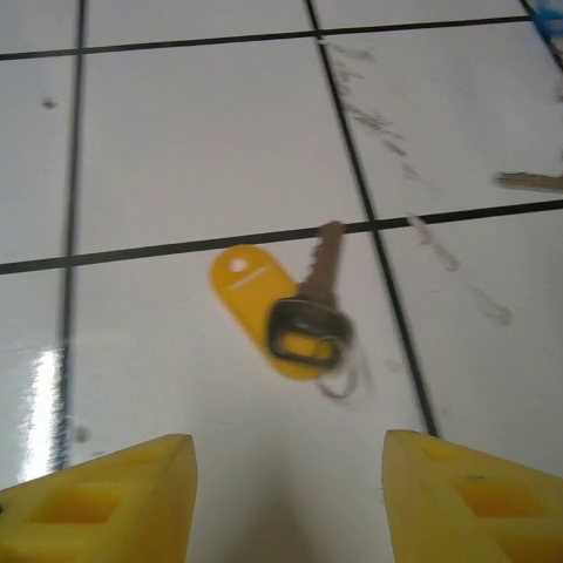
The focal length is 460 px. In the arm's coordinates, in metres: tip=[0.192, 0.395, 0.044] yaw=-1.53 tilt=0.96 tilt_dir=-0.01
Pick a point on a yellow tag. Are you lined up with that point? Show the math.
Yellow tag: at (253, 293)
Spot straight below the gripper: (282, 476)
Gap right in the image ≈ -0.008 m
Gap up in the image ≈ 0.052 m
Image right, in the arm's axes = (cos(yaw), sin(yaw)) = (cos(-1.53), sin(-1.53)) = (0.041, -0.999)
Image up, in the arm's axes = (-sin(yaw), cos(yaw)) = (0.999, 0.041)
Move = gap right × image right + gap up × image up = -0.008 × (0.041, -0.999) + 0.052 × (0.999, 0.041) = (0.052, 0.010) m
New position = tip + move = (0.192, 0.395) + (0.052, 0.010) = (0.244, 0.405) m
Distance to move = √(0.052² + 0.010²) = 0.053 m
Lined up (within 0.02 m)? 0.053 ≥ 0.02, so no
